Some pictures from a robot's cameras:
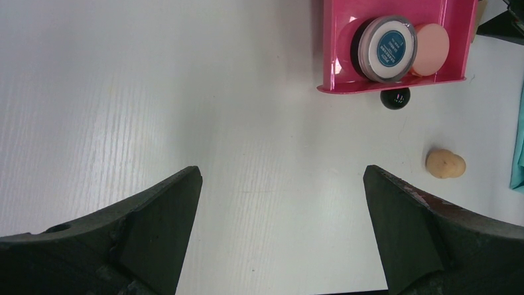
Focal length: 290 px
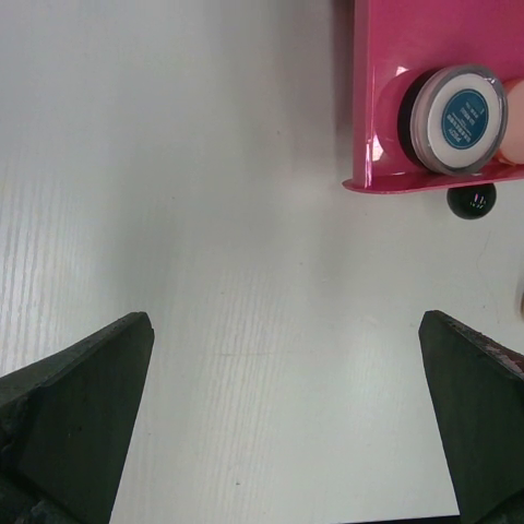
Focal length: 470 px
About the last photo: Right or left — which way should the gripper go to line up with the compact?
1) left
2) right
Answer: 2
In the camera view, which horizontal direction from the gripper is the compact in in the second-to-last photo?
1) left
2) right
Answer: 2
